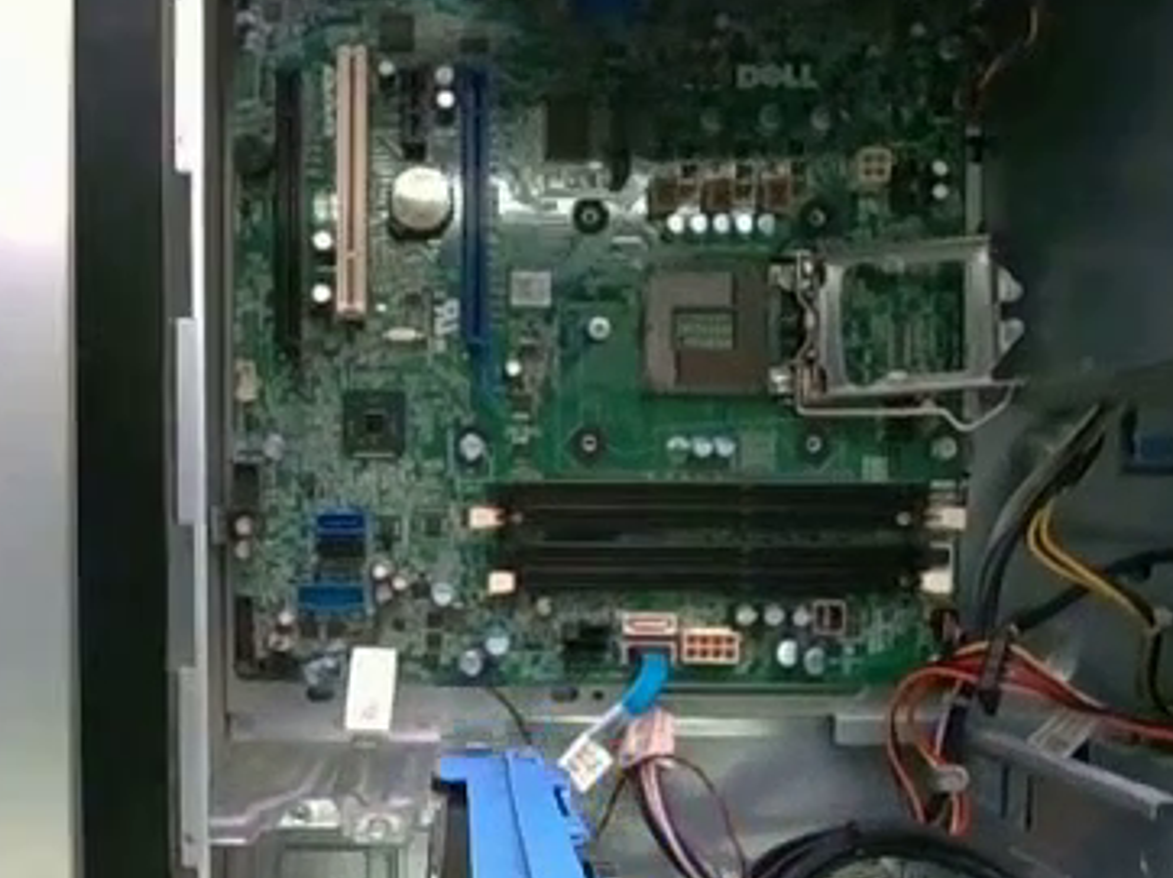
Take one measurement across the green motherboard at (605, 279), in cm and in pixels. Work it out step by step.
Actual size ≈ 22.1 cm
Opposite edges: (598, 682), (611, 21)
Size in the image = √((611 - 598)² + (682 - 21)²) = 661 px
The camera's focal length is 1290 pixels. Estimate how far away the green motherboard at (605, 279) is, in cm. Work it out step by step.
Depth = focal length × actual size / size in the image = 1290 × 22.1 / 661 = 43.1 cm
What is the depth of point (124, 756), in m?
0.279
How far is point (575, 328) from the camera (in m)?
0.429
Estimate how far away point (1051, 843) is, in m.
0.368
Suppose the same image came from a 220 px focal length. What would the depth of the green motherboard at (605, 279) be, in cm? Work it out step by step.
Depth = focal length × actual size / size in the image = 220 × 22.1 / 661 = 7.4 cm
